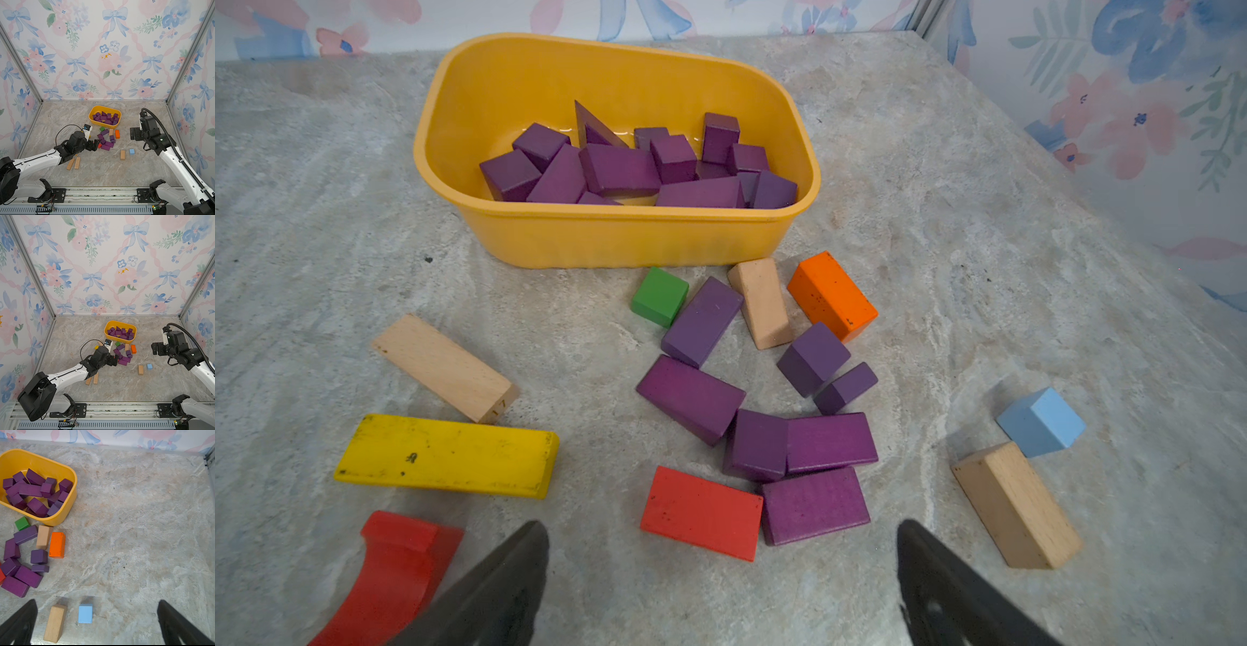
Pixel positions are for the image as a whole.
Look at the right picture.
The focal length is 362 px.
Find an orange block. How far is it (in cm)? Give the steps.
Location: (832, 296)
Edge pixels: (801, 262), (859, 334)
Span in pixels = sqrt((859 - 801)^2 + (334 - 262)^2) = 92 px
Actual span ≈ 6.2 cm
Depth = focal length * actual span / span in pixels = 362 * 6.2 / 92 = 24.4 cm
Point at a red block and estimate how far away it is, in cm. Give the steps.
Location: (699, 512)
Edge pixels: (648, 498), (759, 530)
Span in pixels = sqrt((759 - 648)^2 + (530 - 498)^2) = 116 px
Actual span ≈ 6.0 cm
Depth = focal length * actual span / span in pixels = 362 * 6.0 / 116 = 18.7 cm
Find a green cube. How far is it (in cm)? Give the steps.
Location: (660, 296)
Edge pixels: (648, 319), (671, 275)
Span in pixels = sqrt((671 - 648)^2 + (319 - 275)^2) = 50 px
Actual span ≈ 3.3 cm
Depth = focal length * actual span / span in pixels = 362 * 3.3 / 50 = 23.9 cm
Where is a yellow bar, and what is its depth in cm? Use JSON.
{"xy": [446, 456], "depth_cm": 17.6}
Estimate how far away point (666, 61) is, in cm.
28.5
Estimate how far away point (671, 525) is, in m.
0.18
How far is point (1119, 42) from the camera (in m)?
0.44
